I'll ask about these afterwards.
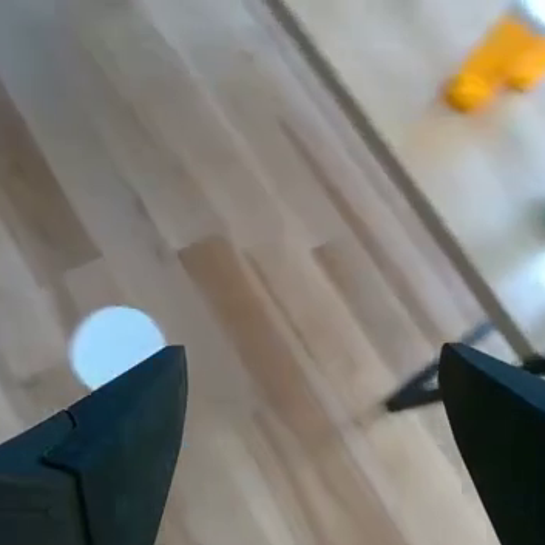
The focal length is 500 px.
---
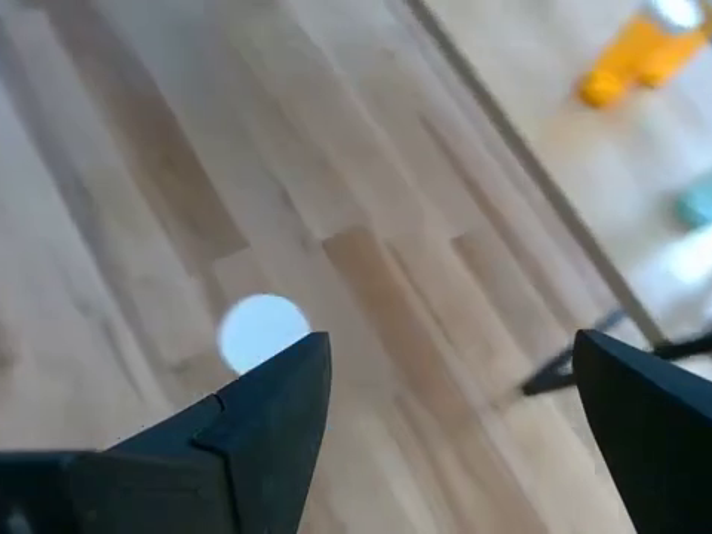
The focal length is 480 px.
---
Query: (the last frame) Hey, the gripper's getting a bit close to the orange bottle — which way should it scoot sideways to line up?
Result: right
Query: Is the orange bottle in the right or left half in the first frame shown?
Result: right
